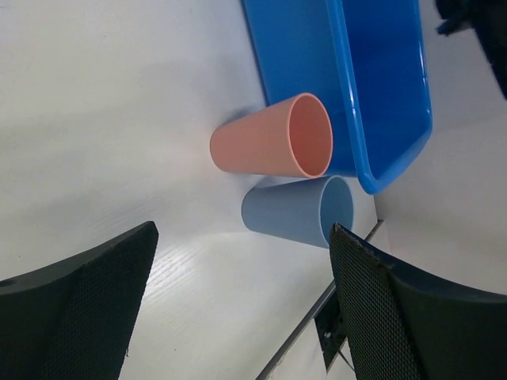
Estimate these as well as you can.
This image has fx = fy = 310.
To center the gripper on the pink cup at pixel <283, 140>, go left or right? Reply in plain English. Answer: The pink cup at pixel <283, 140> lies to the gripper's right.
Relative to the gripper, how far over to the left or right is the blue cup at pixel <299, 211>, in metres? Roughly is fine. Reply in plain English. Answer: The lateral shift required before the jaws line up with the blue cup at pixel <299, 211> is 0.06m to the right.
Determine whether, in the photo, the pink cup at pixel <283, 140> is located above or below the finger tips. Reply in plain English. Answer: In the photo, the pink cup at pixel <283, 140> is above the finger tips.
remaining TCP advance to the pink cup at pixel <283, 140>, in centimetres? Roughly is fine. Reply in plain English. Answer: The forward offset of the pink cup at pixel <283, 140> from the gripper's fingertips along the approach axis is 14cm.
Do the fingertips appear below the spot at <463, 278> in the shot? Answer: No.
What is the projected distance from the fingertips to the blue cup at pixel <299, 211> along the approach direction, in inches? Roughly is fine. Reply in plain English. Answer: Along where the gripper points, the separation between its tips and the blue cup at pixel <299, 211> is 5in.
